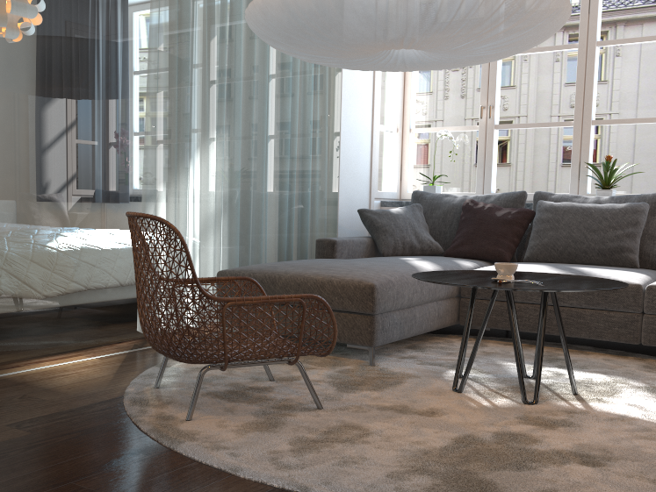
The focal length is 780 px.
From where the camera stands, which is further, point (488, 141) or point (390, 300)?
point (488, 141)

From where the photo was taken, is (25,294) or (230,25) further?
(230,25)

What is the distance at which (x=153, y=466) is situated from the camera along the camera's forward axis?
85.3 inches

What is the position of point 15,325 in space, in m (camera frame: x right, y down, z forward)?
(-1.36, 0.34, 3.28)

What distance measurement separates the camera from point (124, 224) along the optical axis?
3.80 m

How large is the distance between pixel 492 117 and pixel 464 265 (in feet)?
5.51

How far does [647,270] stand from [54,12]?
3.41 m

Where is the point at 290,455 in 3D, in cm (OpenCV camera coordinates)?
(-11, 63, 228)

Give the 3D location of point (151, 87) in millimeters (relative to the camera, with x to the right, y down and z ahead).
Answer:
(-892, -801, 3926)

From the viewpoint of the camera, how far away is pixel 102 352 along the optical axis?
146 inches

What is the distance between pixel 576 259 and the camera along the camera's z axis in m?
4.73

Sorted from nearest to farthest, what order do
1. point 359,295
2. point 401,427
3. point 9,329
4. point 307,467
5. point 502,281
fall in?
1. point 307,467
2. point 401,427
3. point 502,281
4. point 9,329
5. point 359,295

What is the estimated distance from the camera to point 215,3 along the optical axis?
4320 mm

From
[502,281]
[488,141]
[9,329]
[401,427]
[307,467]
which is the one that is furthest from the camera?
[488,141]

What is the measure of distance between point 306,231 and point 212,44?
1432mm

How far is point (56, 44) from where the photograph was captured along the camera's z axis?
3.42m

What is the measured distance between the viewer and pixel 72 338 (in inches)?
140

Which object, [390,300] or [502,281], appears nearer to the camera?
[502,281]

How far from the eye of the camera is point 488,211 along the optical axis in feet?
16.9

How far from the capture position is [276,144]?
4.86m

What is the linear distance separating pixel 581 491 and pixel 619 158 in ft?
198

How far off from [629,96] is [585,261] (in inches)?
2276

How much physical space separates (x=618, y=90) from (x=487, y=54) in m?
59.2
